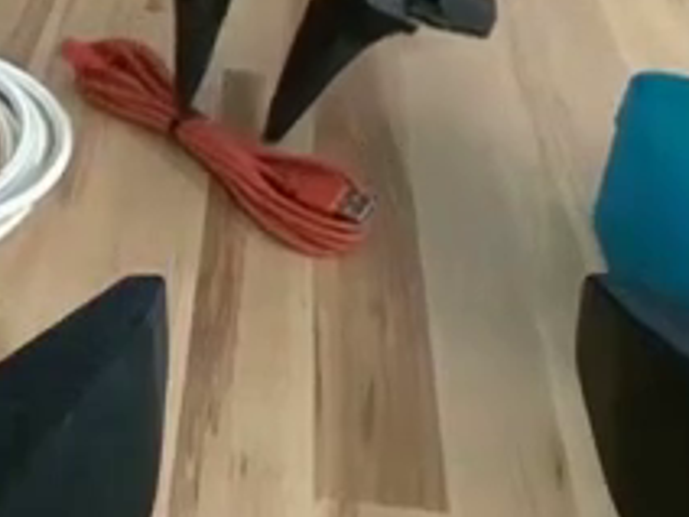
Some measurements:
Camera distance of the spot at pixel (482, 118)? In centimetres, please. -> 50.7 centimetres
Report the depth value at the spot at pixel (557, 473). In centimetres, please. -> 36.0 centimetres
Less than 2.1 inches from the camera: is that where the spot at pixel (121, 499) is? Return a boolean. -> False
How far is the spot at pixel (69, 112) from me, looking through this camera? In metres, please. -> 0.439 metres
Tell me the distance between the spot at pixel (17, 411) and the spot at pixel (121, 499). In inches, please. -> 0.7 inches
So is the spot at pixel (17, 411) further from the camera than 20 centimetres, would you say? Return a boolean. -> False
